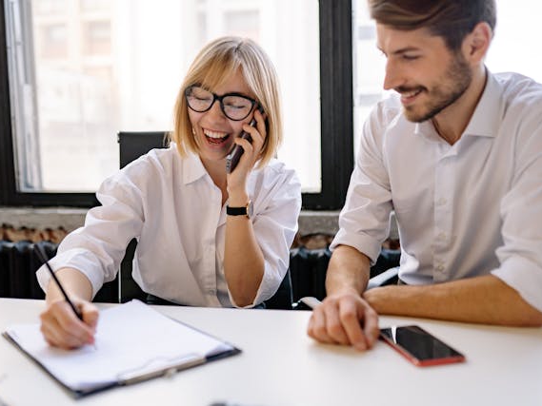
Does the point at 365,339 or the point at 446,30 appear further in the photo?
the point at 446,30

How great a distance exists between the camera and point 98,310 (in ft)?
3.57

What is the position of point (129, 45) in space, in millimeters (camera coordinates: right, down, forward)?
(-605, -674, 2480)

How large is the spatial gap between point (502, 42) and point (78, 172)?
1843mm

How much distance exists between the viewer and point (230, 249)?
1509 mm

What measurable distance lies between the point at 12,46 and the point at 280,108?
5.09 feet

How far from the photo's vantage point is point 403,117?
57.5 inches

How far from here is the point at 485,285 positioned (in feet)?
3.59

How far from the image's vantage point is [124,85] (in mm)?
2500

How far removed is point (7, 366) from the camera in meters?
0.90

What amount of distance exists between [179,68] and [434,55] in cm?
143

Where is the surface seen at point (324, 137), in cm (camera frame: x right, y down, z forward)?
(21, -26, 232)

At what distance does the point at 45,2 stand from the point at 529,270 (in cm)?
234

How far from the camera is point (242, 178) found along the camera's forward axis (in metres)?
1.55

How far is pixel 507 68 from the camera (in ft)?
6.99

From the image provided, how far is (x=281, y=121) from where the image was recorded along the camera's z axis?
1.68m

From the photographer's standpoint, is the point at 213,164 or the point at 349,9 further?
the point at 349,9

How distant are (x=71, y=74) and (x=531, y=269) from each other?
213cm

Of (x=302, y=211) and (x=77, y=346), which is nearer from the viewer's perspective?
(x=77, y=346)

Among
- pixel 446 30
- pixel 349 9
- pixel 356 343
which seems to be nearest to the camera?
pixel 356 343

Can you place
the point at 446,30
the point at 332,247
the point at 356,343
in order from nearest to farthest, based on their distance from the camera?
1. the point at 356,343
2. the point at 446,30
3. the point at 332,247

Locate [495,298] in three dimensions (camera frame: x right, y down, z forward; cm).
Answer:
(41, 18, 107)

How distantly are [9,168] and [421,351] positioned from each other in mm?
2260
